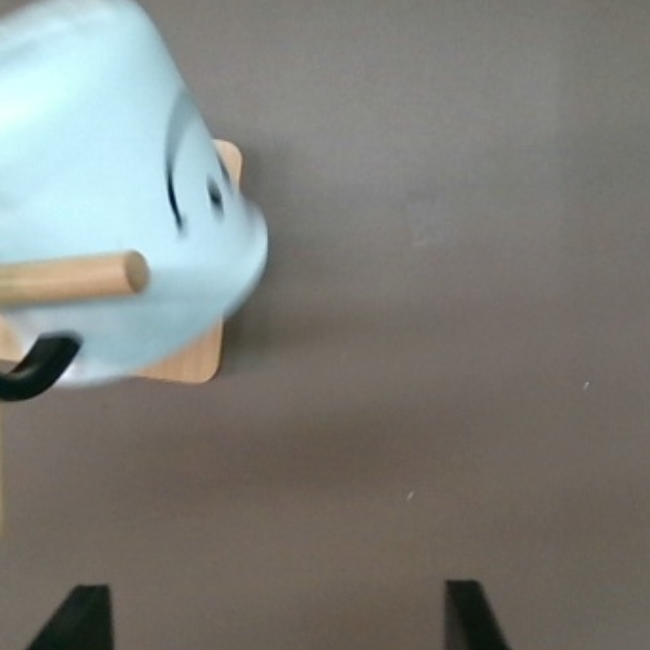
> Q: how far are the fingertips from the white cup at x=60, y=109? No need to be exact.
It measures 14 cm.
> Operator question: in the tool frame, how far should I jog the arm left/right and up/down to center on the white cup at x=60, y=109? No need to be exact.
Shift 6 cm left and 12 cm up.
